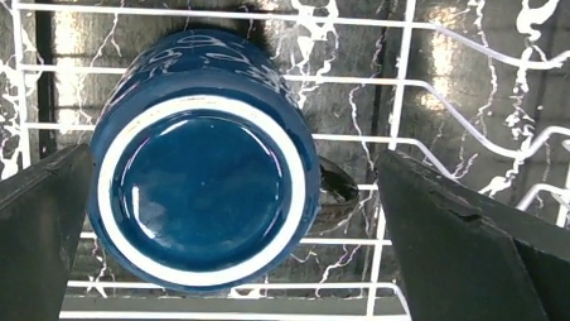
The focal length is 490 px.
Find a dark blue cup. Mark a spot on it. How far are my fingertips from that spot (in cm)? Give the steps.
Where the fingertips would meet: at (236, 162), depth ~ 14.9 cm
Dark blue cup: at (203, 169), depth ~ 16.2 cm
Forward = object depth - fingertip depth = 16.2 - 14.9 = 1.3 cm
Right of the fingertips ~ -1.1 cm
Down from the fingertips ~ 0.4 cm
Straight-line distance = sqrt(forward**2 + right**2 + down**2) = sqrt(1.3**2 + (-1.1)**2 + 0.4**2) = 1.7 cm
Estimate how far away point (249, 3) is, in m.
0.258
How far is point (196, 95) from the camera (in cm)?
15.8
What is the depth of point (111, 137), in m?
0.158
